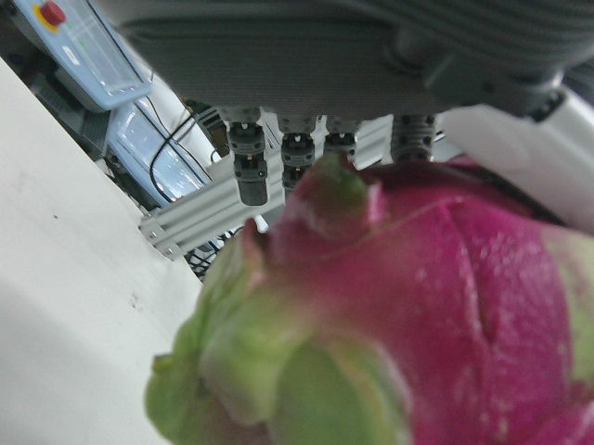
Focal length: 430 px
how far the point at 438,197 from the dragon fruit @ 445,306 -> 2.2 centimeters
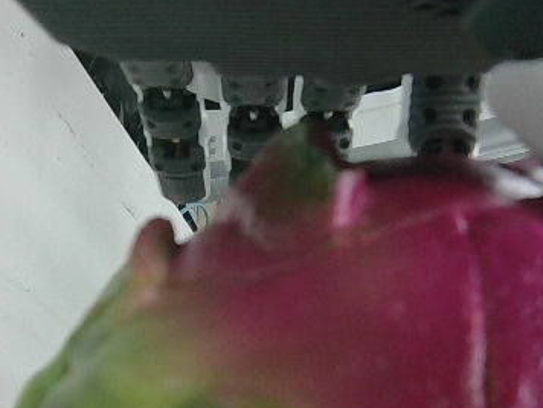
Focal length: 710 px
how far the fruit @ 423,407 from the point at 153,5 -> 5.8 centimeters
